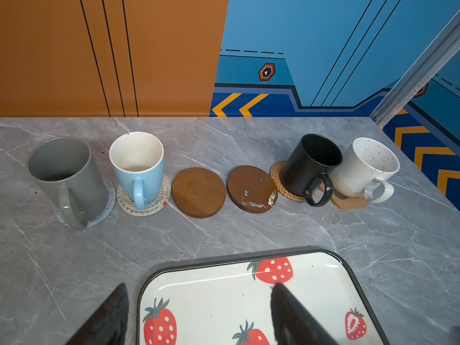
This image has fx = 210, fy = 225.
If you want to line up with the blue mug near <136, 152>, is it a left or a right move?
Left for the blue mug near <136, 152>.
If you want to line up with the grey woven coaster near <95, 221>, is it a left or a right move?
Left for the grey woven coaster near <95, 221>.
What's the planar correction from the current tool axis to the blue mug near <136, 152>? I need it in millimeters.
It's 110mm left and 36mm down.
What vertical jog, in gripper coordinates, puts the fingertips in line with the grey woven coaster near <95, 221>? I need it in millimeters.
Move 134mm down.
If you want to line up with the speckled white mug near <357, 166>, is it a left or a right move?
Right for the speckled white mug near <357, 166>.
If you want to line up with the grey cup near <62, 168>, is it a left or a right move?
Left for the grey cup near <62, 168>.
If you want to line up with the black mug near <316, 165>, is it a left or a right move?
Right for the black mug near <316, 165>.
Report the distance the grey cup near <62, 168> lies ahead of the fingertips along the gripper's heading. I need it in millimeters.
About 242mm, forward only.
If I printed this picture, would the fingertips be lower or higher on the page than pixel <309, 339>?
In the picture, the fingertips appear higher than pixel <309, 339>.
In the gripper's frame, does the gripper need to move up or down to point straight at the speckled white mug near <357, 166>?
Go down.
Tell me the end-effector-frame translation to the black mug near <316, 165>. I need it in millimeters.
Shift 215mm right, 58mm down and 279mm forward.
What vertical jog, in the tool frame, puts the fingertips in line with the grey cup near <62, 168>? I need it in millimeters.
Move 47mm down.
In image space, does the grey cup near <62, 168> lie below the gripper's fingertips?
No.
